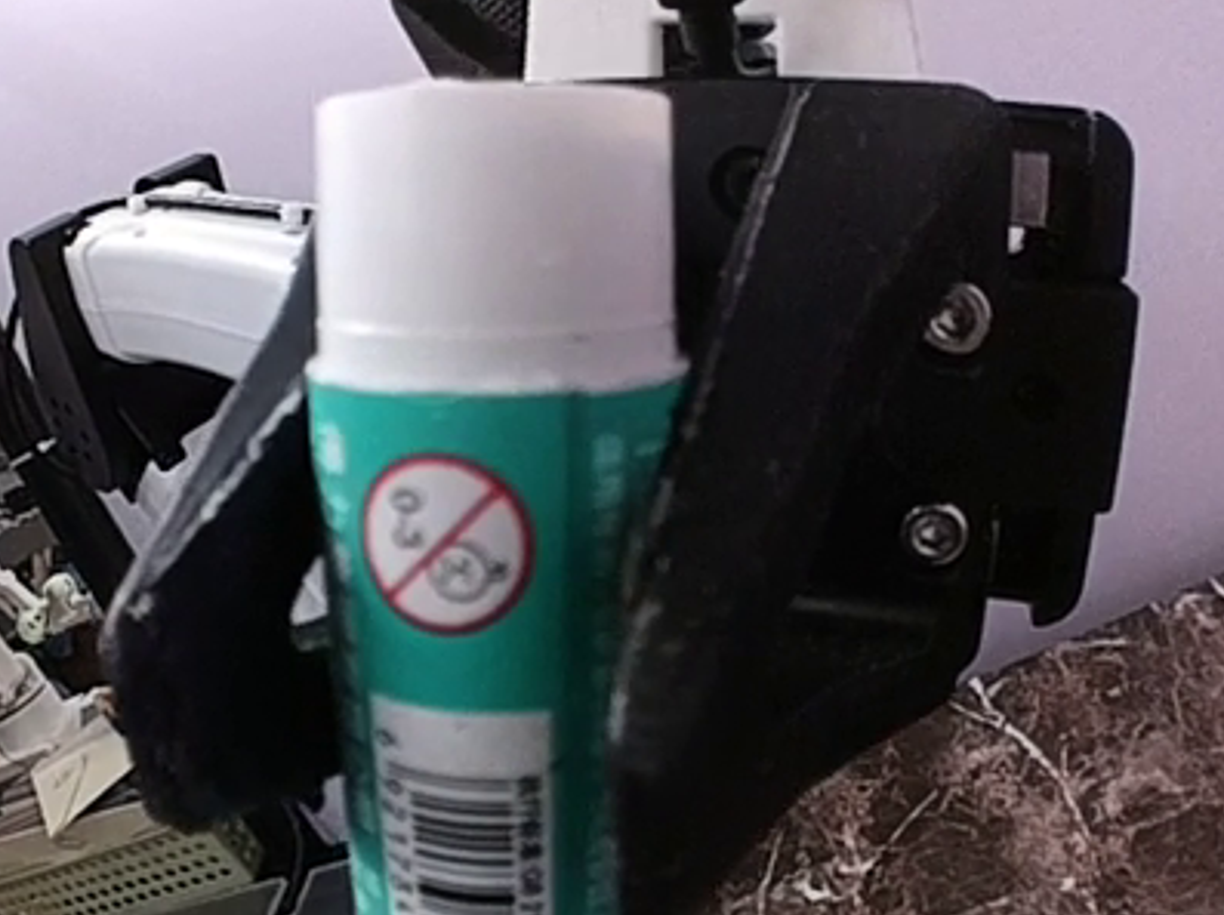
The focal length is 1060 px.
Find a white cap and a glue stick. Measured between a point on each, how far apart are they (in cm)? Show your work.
White cap: pixel (497, 211), depth ≈ 5.2 cm
Glue stick: pixel (497, 361), depth ≈ 5.4 cm
Gap in the image plane ≈ 0.8 cm
Depth gap = 5.4 - 5.2 = 0.2 cm
Straight-line distance = sqrt(gap in the image plane^2 + depth gap^2) = sqrt(0.8^2 + 0.2^2) = 0.8 cm
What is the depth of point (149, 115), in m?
0.562
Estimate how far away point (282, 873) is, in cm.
74.5
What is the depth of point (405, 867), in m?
0.064
